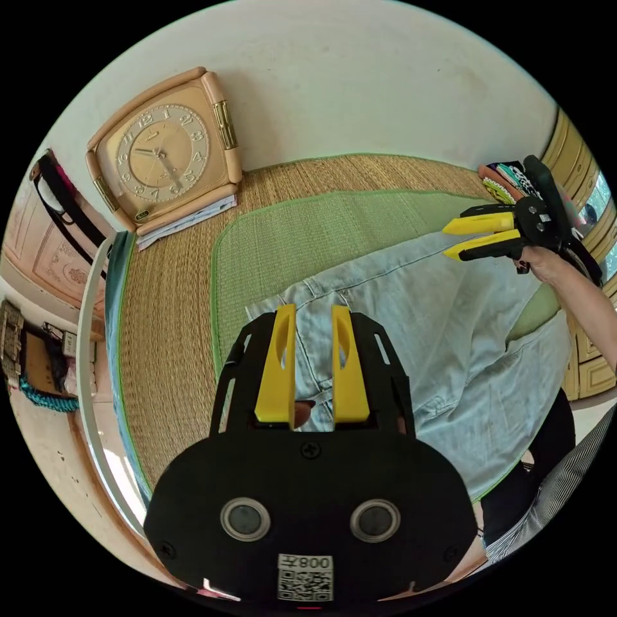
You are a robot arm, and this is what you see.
[INFO] estimated depth of the spot at 340,207 (inches): 14.6
[INFO] distance from the spot at 340,207 to the spot at 414,195 (inches): 9.7
[INFO] distance from the spot at 429,211 to the spot at 375,213 (inches): 6.8
[INFO] farther target (the spot at 445,379, the spot at 375,213): spot at 375,213
